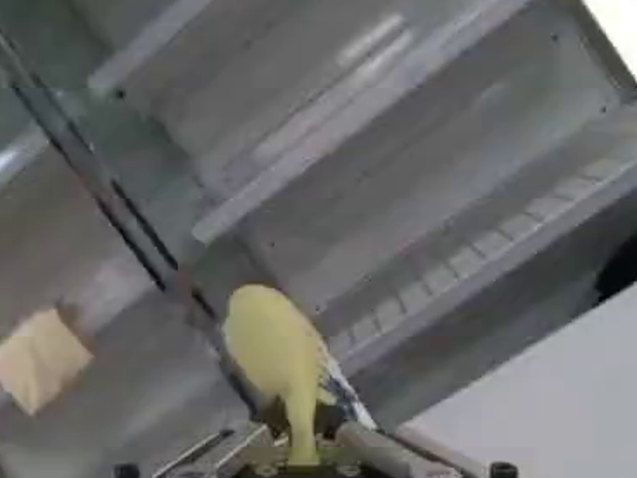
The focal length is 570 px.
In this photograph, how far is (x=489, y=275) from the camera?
1.047 metres

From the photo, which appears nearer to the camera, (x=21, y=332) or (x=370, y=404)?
(x=21, y=332)

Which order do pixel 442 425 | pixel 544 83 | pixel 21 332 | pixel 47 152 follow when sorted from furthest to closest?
1. pixel 544 83
2. pixel 21 332
3. pixel 47 152
4. pixel 442 425

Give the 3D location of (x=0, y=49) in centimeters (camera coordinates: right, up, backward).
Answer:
(-51.3, 30.7, -88.7)

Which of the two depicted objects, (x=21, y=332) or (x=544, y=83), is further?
(x=544, y=83)

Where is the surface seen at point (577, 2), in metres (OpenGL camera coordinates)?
(0.561, 0.515, -1.337)

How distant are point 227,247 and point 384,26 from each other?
0.625 meters

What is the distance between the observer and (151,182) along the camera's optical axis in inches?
42.45

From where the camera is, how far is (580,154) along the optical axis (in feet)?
4.004

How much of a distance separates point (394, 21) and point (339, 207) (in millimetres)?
443

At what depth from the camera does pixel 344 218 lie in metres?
1.391

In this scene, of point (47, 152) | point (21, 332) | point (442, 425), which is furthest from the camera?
point (21, 332)

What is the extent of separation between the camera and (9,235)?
4.654 feet

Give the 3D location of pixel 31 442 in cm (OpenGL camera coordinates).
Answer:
(-79.7, -56.6, -147.7)

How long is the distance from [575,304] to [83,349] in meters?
1.096

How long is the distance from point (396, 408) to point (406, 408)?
25 mm

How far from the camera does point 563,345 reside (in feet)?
1.838

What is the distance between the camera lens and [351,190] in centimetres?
138.3

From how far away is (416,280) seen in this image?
119.0 cm

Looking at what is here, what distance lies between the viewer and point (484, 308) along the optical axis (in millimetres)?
1381

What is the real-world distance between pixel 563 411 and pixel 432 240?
87.5 cm

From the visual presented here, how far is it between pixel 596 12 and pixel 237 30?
799mm

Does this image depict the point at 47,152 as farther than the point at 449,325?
No
